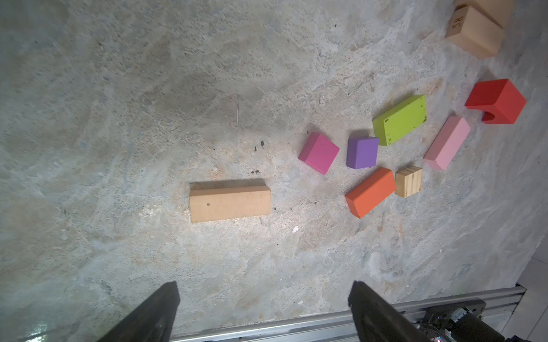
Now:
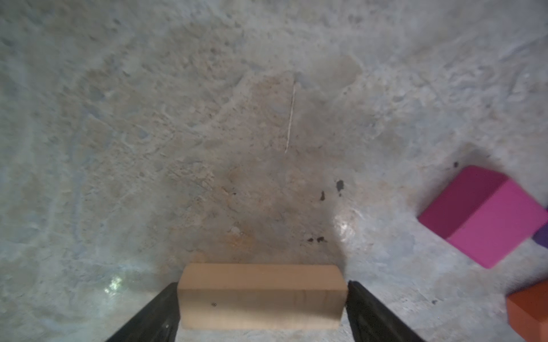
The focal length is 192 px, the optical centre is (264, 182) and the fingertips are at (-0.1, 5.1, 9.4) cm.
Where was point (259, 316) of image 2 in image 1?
[231, 209]
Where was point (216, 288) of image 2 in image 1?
[209, 195]
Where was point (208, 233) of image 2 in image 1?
[201, 172]
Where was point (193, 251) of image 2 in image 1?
[193, 183]
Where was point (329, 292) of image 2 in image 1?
[262, 193]
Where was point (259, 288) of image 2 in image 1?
[230, 193]
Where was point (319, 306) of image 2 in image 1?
[259, 201]
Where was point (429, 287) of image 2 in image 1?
[311, 194]
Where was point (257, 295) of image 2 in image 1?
[229, 197]
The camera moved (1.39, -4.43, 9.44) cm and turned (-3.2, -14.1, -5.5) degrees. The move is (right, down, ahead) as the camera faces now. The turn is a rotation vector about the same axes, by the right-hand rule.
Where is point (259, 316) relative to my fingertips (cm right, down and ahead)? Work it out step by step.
Match in image 1: (231, 209)
Lens distortion: small
Without the rotation = (231, 209) rotated by (3.2, 14.1, 5.5) degrees = (277, 197)
Parallax in y = 197 - 316 = -119 px
Pixels from centre = 197 - 182 = 15 px
Depth = (focal length * move down - pixels from centre * move ahead) / parallax = (192 * (-4.43) - 15 * 9.44) / (-119) = (-850.56 - 141.6) / (-119) = -992.16 / (-119) = 8.3 cm
Right of the camera ~ -0.2 cm
Down from the camera ~ 5.5 cm
Offset = (right, down, depth) - fingertips = (-0.2, 5.5, 8.3) - (-0.1, 5.1, 9.4) = (-0.1, 0.4, -1.1) cm
If I closed now, would that point be between the fingertips? yes
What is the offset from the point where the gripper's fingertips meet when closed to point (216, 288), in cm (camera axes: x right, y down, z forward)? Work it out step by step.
Match in image 1: (209, 195)
Lens distortion: small
Without the rotation = (209, 195) rotated by (3.2, 14.1, 5.5) degrees = (257, 181)
Parallax in y = 181 - 288 = -107 px
Pixels from centre = 181 - 182 = -1 px
Depth = (focal length * move down - pixels from centre * move ahead) / parallax = (192 * (-4.43) - (-1) * 9.44) / (-107) = (-850.56 - (-9.44)) / (-107) = -841.12 / (-107) = 7.9 cm
Right of the camera ~ -2.0 cm
Down from the camera ~ 4.1 cm
Offset = (right, down, depth) - fingertips = (-2.0, 4.1, 7.9) - (-0.1, 5.1, 9.4) = (-1.9, -1.0, -1.5) cm
If I closed now, would that point be between the fingertips? maybe
